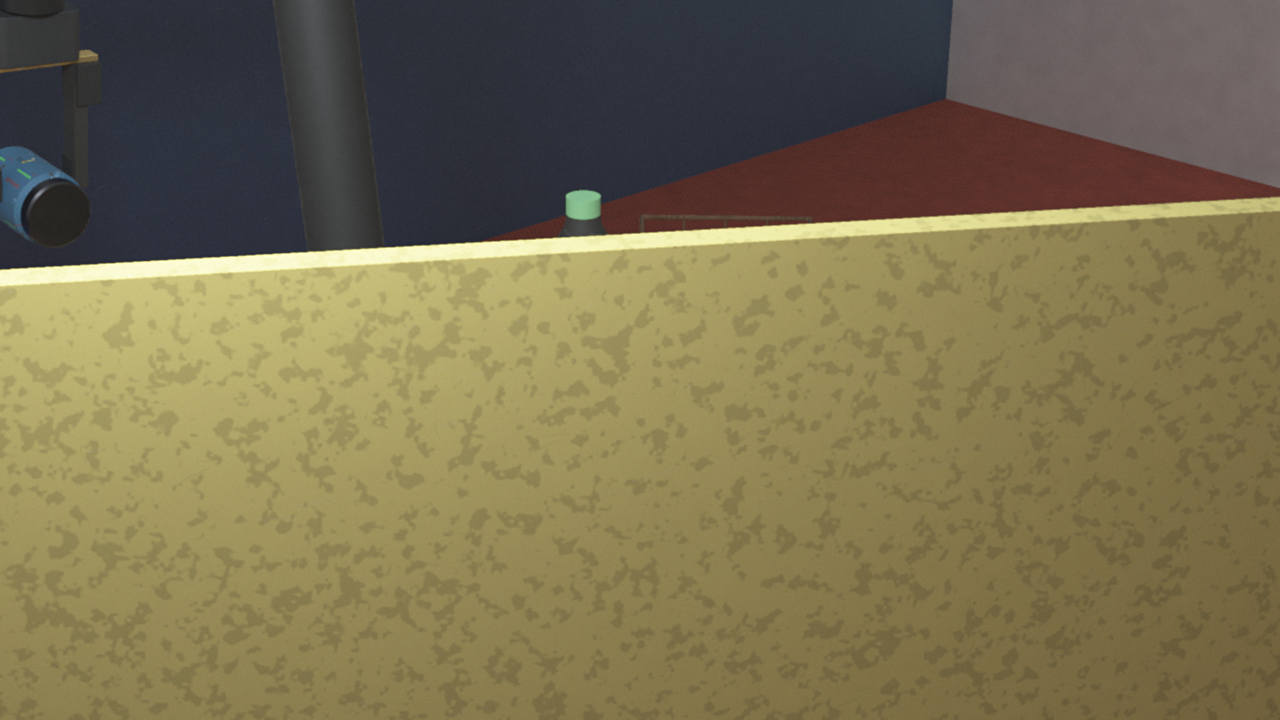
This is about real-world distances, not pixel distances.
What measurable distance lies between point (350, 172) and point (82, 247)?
270.4 cm

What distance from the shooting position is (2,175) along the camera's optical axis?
185.6 cm

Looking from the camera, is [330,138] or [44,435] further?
[330,138]

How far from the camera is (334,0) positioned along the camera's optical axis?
4.826ft

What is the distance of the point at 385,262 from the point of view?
960 millimetres

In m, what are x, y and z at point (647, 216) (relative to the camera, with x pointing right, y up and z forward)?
(0.009, 0.169, 2.368)

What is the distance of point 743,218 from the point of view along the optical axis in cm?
236.7

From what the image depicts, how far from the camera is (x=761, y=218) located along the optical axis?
2367mm

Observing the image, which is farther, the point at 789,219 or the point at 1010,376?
the point at 789,219

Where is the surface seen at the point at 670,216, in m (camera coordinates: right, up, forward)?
(0.036, 0.169, 2.368)

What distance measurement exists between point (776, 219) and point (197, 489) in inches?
57.01

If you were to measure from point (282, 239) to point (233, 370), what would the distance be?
349.3 cm

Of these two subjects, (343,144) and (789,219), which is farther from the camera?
(789,219)

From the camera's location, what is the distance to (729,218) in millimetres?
2367

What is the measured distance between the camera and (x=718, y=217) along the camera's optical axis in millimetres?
2367

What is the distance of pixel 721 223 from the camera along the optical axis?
4.943 meters

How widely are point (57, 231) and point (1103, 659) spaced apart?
1.110m
